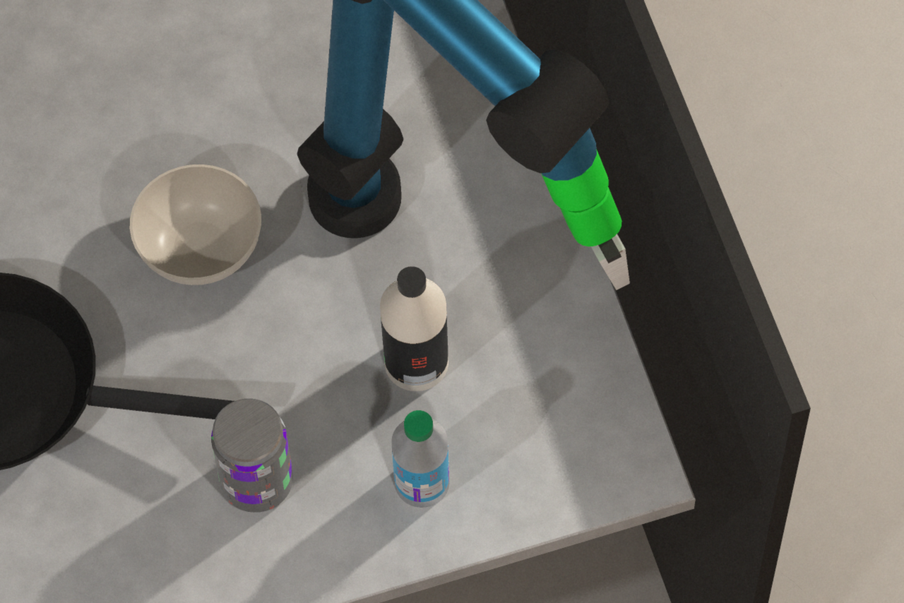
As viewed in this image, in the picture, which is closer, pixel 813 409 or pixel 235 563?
pixel 235 563

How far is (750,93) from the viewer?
4411mm

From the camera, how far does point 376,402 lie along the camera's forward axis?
3.226m

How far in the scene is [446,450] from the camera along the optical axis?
308.7 cm

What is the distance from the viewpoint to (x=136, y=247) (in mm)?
3252

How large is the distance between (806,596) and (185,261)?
1167mm

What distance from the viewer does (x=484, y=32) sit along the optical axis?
278.3cm

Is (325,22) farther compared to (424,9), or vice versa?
(325,22)

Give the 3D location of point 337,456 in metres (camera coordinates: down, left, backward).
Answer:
(0.167, 0.123, -3.198)

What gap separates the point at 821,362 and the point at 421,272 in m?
1.268

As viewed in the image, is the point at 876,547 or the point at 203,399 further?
the point at 876,547

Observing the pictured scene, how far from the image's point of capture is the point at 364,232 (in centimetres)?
330.4

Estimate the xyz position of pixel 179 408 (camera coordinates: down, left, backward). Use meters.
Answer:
(0.114, 0.289, -3.159)

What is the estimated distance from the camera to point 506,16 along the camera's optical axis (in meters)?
3.448

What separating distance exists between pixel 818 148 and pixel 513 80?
166.3cm

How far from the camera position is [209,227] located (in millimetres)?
3323

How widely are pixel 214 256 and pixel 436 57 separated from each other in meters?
0.358
